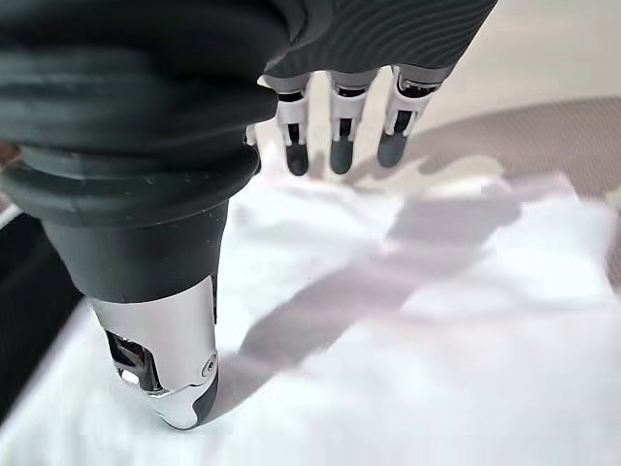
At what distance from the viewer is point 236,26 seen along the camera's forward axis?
48 millimetres

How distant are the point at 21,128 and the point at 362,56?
0.277 feet

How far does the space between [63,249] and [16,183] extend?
1.5 centimetres

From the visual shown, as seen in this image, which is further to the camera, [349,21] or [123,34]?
[349,21]

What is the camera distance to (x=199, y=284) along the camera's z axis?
0.076 m

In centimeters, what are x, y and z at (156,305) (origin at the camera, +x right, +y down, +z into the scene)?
(-3.3, 1.4, 7.3)

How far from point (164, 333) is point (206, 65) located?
0.205 ft

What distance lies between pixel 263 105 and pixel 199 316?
55 millimetres

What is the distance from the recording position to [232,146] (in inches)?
2.49

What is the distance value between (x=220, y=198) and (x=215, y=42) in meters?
0.027

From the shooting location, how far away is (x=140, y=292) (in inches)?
2.73

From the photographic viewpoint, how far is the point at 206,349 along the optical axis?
0.093 meters

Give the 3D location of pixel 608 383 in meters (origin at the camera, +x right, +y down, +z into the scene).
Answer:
(0.164, 0.071, 0.157)

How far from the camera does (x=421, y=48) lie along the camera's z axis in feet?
0.291

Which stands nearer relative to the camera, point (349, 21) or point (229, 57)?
point (229, 57)

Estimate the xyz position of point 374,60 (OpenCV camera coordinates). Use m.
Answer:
(0.024, -0.057, 0.093)

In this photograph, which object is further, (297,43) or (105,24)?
(297,43)

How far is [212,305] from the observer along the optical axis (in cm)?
8.7

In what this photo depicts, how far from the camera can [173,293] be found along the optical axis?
7.3 cm

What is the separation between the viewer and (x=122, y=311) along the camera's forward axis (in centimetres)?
7.2

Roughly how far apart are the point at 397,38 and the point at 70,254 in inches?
3.79
